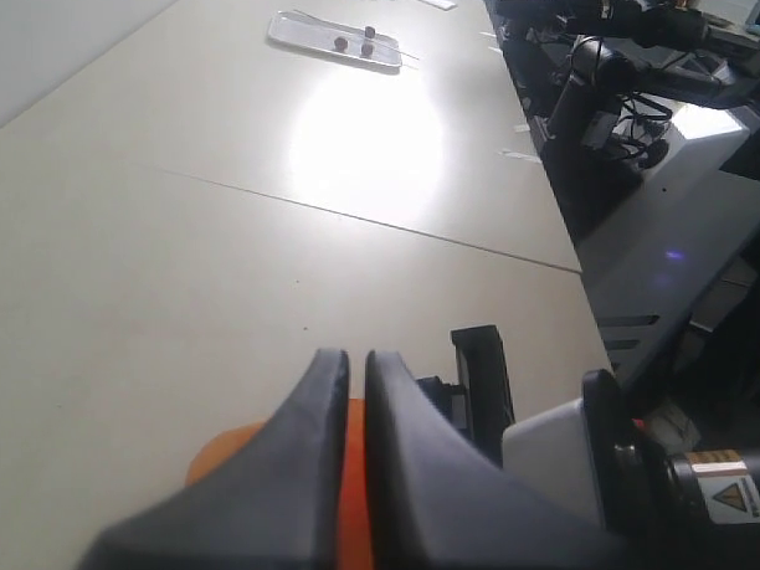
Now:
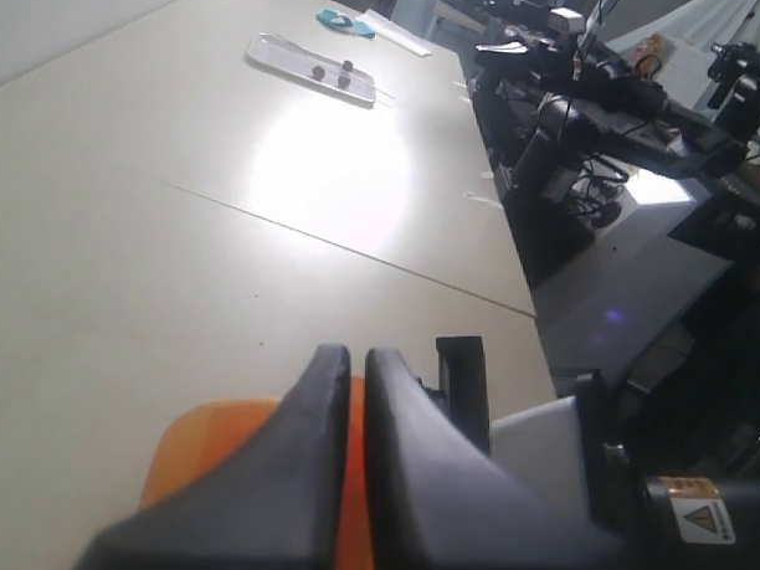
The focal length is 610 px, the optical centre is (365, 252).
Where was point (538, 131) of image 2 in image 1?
[571, 76]
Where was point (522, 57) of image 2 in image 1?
[546, 1]
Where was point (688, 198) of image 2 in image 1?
[740, 126]
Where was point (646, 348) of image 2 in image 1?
[707, 287]
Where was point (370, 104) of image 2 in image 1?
[396, 70]
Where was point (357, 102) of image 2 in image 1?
[382, 69]
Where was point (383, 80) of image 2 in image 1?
[407, 41]
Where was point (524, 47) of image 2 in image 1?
out of view
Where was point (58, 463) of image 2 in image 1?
[126, 463]
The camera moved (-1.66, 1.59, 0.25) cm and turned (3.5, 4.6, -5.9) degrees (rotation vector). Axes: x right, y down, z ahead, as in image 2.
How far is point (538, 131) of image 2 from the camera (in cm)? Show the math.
Match in image 1: (571, 76)
Lens distortion: small
Without the rotation = (571, 76) rotated by (-3.5, -4.6, 5.9) degrees = (530, 138)
Shift in x = 530 - 538 = -8 px, too small to triangulate
Estimated depth ≈ 113.4 cm
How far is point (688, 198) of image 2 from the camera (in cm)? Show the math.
Match in image 1: (740, 126)
Lens distortion: small
Without the rotation = (740, 126) rotated by (-3.5, -4.6, 5.9) degrees = (681, 204)
Shift in x = 681 - 688 = -7 px, too small to triangulate
Estimated depth ≈ 133.8 cm
